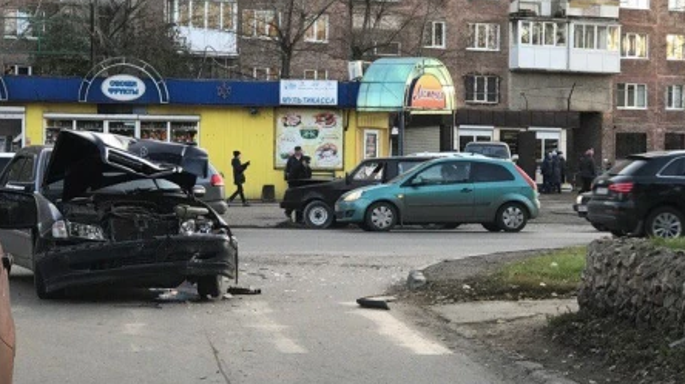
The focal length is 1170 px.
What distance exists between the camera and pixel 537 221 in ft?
98.0

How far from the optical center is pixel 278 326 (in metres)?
10.7

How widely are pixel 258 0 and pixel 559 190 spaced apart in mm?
17261

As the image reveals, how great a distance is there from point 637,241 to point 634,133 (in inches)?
2268

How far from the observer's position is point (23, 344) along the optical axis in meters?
9.27

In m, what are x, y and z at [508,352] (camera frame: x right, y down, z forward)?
(1.30, 1.26, 9.25)

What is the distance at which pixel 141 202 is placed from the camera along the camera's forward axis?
12.2 metres

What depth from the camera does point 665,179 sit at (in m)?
19.7

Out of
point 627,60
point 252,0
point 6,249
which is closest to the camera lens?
point 6,249

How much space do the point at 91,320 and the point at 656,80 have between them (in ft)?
195

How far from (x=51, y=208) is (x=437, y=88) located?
27.7 metres

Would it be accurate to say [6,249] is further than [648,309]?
Yes

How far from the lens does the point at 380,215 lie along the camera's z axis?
78.8 ft

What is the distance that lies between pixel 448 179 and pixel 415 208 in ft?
2.96

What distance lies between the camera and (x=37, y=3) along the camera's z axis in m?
49.3

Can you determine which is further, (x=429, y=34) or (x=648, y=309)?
(x=429, y=34)

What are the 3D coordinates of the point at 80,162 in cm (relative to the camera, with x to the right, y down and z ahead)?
(-273, -31, 1210)

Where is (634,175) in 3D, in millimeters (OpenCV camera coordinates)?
(4910, -286, 19826)

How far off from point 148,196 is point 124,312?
1.42m

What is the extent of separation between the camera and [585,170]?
40.0 m

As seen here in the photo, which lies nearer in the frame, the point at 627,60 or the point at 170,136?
the point at 170,136

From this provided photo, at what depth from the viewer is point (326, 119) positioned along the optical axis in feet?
126

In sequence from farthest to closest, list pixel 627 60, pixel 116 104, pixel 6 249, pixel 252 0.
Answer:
pixel 627 60 → pixel 252 0 → pixel 116 104 → pixel 6 249
